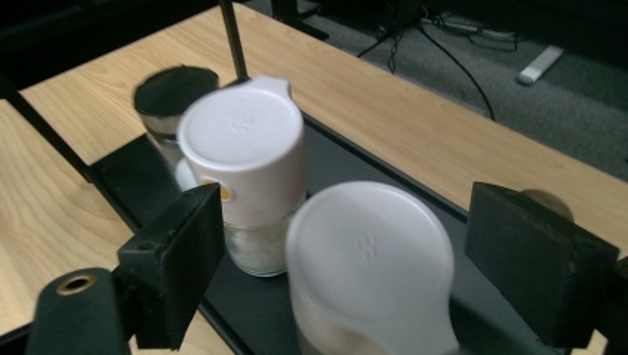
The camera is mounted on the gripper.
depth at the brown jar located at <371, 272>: 0.108 m
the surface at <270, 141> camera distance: 0.147 m
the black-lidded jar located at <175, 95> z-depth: 0.203 m
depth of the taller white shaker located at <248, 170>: 0.139 m
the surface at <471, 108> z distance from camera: 1.324 m
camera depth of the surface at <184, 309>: 0.074 m
